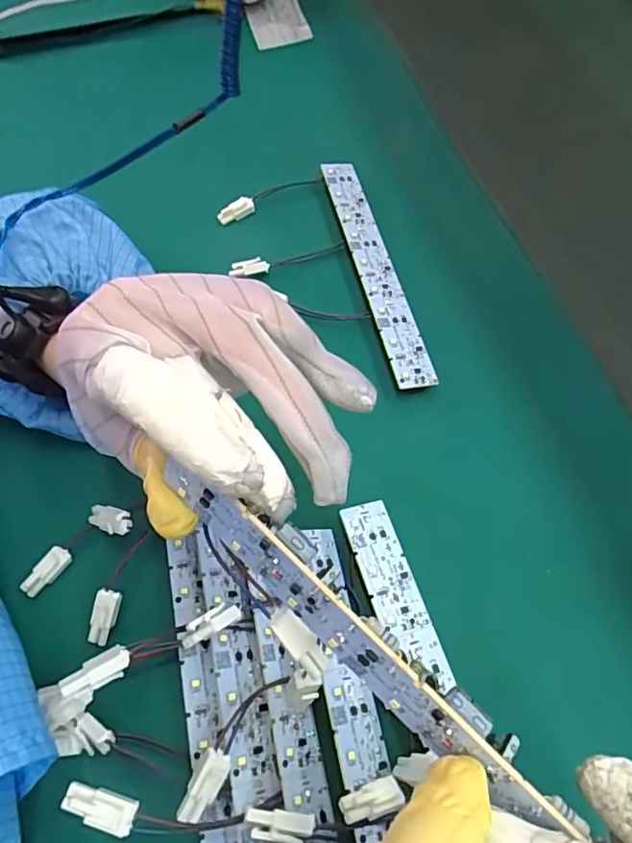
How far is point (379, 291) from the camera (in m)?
0.343
